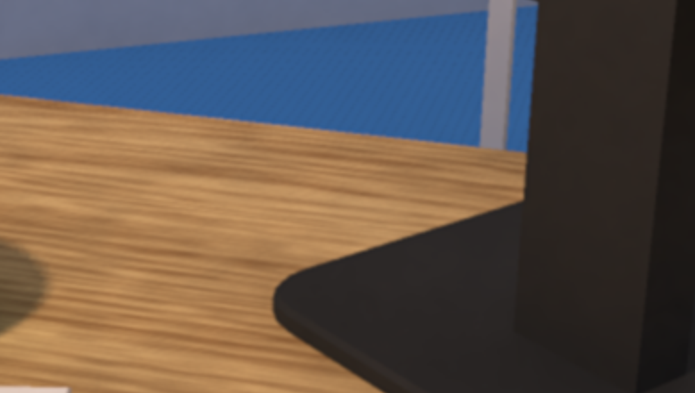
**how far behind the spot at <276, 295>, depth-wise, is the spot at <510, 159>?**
15.5 cm.

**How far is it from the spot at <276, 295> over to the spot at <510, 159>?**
19.2 cm.

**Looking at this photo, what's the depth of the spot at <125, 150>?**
73.9 cm.

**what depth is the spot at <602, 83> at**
50.9 cm.

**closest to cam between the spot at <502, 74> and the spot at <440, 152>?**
The spot at <440, 152>.

